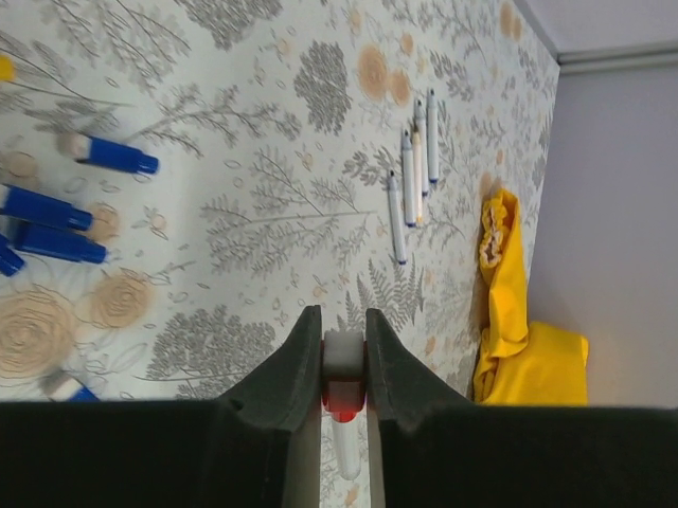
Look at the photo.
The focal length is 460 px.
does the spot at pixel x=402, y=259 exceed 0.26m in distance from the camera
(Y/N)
Y

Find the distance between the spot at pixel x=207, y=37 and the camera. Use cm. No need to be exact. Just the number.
25

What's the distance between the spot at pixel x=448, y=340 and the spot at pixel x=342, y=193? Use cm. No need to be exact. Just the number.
27

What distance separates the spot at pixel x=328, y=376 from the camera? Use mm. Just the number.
111

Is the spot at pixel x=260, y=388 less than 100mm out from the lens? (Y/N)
Y

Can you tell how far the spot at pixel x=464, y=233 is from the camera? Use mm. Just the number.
534

